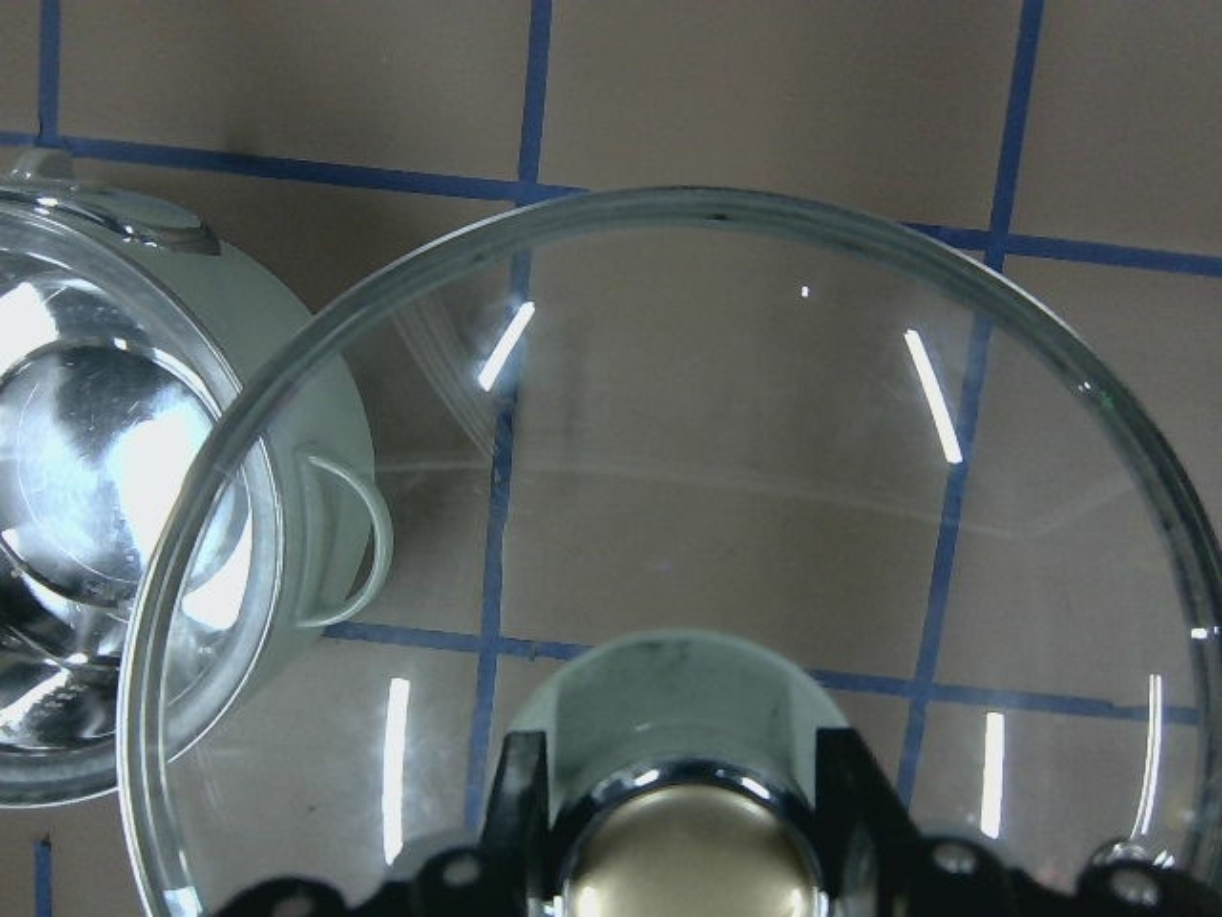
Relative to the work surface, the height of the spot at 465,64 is 0.0 centimetres.
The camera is 45.6 centimetres above the work surface.
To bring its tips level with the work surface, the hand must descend 30.8 centimetres.
